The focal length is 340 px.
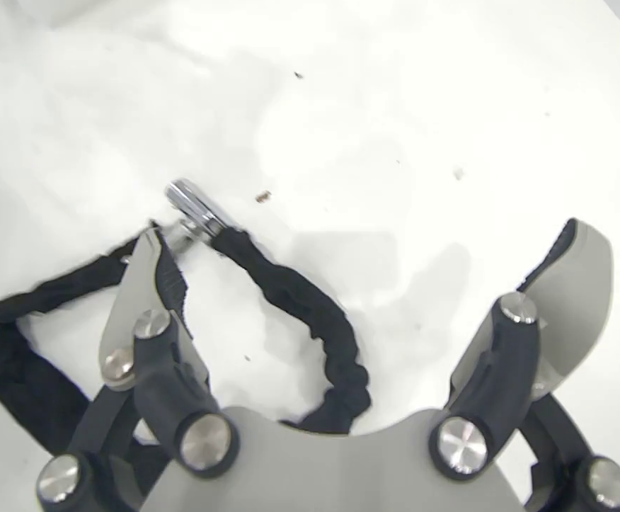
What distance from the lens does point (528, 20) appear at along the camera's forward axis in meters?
0.219

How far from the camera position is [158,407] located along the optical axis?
73 mm

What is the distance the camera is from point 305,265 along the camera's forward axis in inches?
9.10

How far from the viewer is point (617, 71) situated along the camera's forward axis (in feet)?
0.687

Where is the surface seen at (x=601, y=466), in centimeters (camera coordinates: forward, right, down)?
(6.7, 6.0, 4.5)

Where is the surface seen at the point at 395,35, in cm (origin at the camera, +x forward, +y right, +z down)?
(23.0, 6.1, -16.5)

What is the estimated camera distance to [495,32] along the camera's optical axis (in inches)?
8.73

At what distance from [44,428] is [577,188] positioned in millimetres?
378

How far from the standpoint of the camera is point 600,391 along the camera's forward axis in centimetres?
20.8

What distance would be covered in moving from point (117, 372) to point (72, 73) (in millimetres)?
271

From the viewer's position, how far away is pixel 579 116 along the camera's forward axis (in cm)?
21.3

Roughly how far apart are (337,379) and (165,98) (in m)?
0.227

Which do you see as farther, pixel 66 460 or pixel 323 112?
pixel 323 112

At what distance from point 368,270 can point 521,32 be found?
0.709ft

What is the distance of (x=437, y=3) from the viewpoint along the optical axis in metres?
0.227

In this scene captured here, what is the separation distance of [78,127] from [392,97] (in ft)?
0.754

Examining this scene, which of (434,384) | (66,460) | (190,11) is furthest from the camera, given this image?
(190,11)

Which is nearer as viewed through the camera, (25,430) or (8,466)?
(25,430)

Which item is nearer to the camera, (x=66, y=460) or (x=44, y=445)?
(x=66, y=460)

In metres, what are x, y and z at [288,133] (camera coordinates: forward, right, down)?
(0.235, -0.018, -0.087)

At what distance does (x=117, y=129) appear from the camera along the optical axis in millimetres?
247

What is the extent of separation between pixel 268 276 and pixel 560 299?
6.46 inches

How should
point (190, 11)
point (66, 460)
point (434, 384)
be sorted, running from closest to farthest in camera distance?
point (66, 460) < point (434, 384) < point (190, 11)
